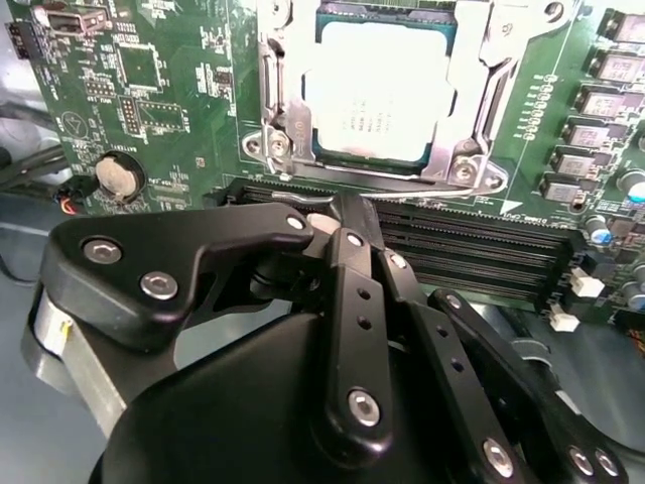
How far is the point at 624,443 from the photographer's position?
0.138 metres

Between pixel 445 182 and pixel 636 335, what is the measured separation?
0.367 feet

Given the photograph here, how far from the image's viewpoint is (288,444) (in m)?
0.062

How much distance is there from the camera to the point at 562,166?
0.440 ft

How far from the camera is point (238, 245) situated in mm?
97

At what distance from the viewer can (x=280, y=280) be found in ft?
0.371

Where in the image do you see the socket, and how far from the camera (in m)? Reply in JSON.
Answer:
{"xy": [269, 95], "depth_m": 0.143}

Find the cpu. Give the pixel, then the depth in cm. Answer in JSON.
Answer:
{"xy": [379, 95], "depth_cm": 13.3}

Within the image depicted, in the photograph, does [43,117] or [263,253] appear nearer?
[263,253]

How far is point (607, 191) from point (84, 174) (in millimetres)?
226

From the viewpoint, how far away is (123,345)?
0.235ft

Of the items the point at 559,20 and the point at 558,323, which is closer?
the point at 559,20

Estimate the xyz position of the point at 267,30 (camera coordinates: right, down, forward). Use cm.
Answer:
(-1.8, -6.8, 13.1)

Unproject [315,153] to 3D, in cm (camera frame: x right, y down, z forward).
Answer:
(-0.2, -3.2, 15.2)

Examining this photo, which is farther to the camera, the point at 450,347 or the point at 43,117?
the point at 43,117

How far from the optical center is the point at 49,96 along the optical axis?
0.562 feet

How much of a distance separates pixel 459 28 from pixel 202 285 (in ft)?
0.341

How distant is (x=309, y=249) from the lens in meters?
0.117

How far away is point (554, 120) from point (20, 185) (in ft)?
0.888
